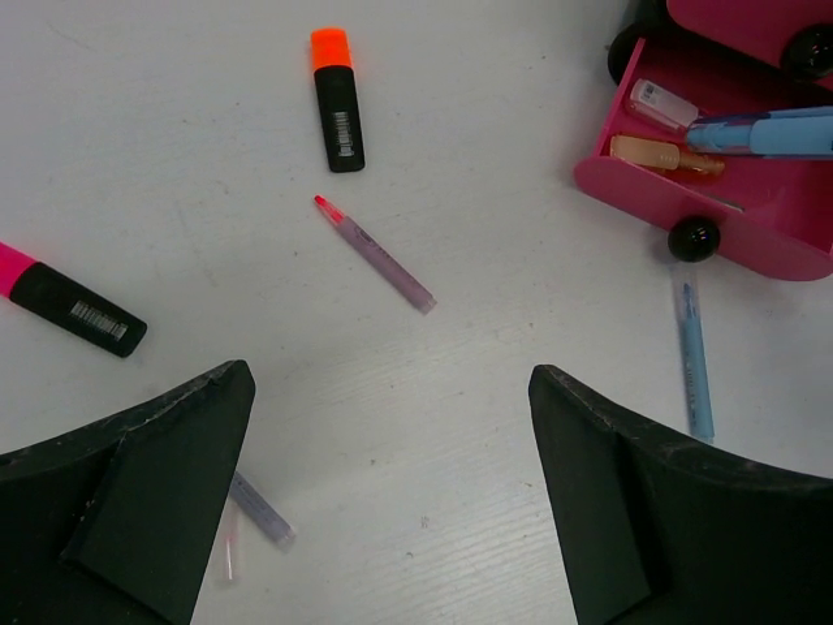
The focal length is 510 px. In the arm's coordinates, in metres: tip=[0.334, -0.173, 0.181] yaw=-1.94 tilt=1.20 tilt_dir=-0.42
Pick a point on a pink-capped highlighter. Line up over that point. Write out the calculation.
Pink-capped highlighter: pixel (68, 304)
Where the gripper would land: (362, 429)
Gap right in the picture: about -0.173 m
Gap up in the picture: about 0.066 m
Picture right, in the arm's axes = (cos(yaw), sin(yaw)) = (cos(-1.94), sin(-1.94)) = (-0.361, -0.933)
Picture up, in the arm's axes = (-sin(yaw), cos(yaw)) = (0.933, -0.361)
Move = gap right * picture right + gap up * picture up = -0.173 * (-0.361, -0.933) + 0.066 * (0.933, -0.361) = (0.124, 0.138) m
Target = tip + move = (0.334, -0.173) + (0.124, 0.138) = (0.458, -0.035) m
Distance to move = sqrt(0.124^2 + 0.138^2) = 0.186 m
Lined up before the move (within 0.02 m)? 0.186 >= 0.02, so no
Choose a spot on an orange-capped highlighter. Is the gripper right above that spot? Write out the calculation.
Orange-capped highlighter: pixel (336, 102)
Where the gripper would land: (362, 429)
Gap right in the picture: about -0.026 m
Gap up in the picture: about 0.213 m
Picture right, in the arm's axes = (cos(yaw), sin(yaw)) = (cos(-1.94), sin(-1.94)) = (-0.361, -0.933)
Picture up, in the arm's axes = (-sin(yaw), cos(yaw)) = (0.933, -0.361)
Move = gap right * picture right + gap up * picture up = -0.026 * (-0.361, -0.933) + 0.213 * (0.933, -0.361) = (0.208, -0.053) m
Target = tip + move = (0.334, -0.173) + (0.208, -0.053) = (0.542, -0.226) m
Distance to move = sqrt(0.208^2 + (-0.053)^2) = 0.215 m
Lined up (within 0.02 m)? 0.215 >= 0.02, so no
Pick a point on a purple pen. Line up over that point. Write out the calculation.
Purple pen: pixel (378, 258)
Where the gripper would land: (362, 429)
Gap right in the picture: about 0.006 m
Gap up in the picture: about 0.106 m
Picture right, in the arm's axes = (cos(yaw), sin(yaw)) = (cos(-1.94), sin(-1.94)) = (-0.361, -0.933)
Picture up, in the arm's axes = (-sin(yaw), cos(yaw)) = (0.933, -0.361)
Move = gap right * picture right + gap up * picture up = 0.006 * (-0.361, -0.933) + 0.106 * (0.933, -0.361) = (0.097, -0.044) m
Target = tip + move = (0.334, -0.173) + (0.097, -0.044) = (0.431, -0.217) m
Distance to move = sqrt(0.097^2 + (-0.044)^2) = 0.107 m
Lined up before the move (within 0.02 m)? 0.107 >= 0.02, so no
